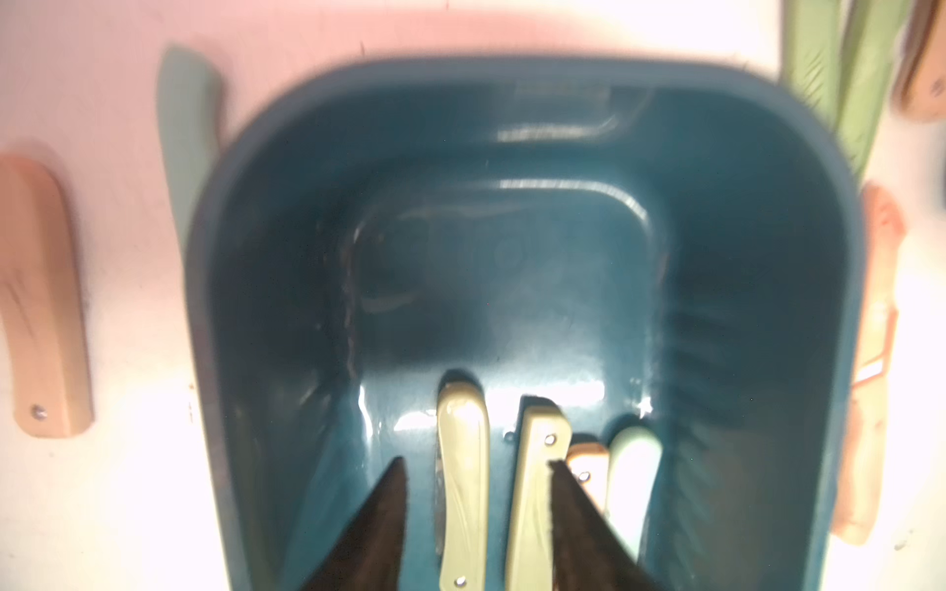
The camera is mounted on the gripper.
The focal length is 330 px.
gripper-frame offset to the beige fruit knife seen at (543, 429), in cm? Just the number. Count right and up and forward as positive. (+3.0, -2.6, +3.9)
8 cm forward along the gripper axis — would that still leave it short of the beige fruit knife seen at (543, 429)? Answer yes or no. No
